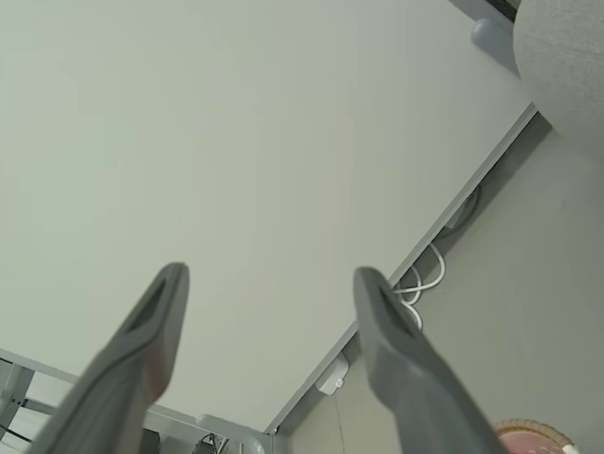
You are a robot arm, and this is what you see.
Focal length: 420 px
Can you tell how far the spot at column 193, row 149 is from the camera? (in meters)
About 0.693 m from the camera.
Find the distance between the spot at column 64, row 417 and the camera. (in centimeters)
Its depth is about 6.2 cm.
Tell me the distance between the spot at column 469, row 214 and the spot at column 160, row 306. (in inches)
Looks like 33.5 in.
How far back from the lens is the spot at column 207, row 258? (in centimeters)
78.3 cm or so.
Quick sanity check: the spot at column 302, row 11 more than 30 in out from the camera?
No
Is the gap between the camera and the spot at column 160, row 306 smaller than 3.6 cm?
No
